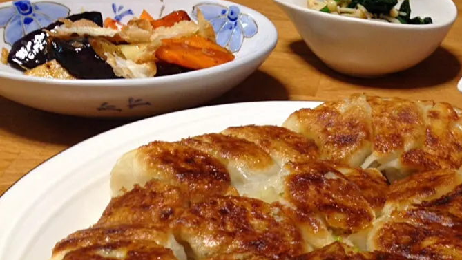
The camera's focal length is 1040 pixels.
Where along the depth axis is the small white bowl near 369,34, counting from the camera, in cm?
58 cm or so.
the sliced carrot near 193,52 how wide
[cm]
I'd put it at 2 cm.
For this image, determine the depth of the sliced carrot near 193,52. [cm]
The sliced carrot near 193,52 sits about 57 cm away.
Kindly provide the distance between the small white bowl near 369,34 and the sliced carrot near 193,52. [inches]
I'd say 4 in.
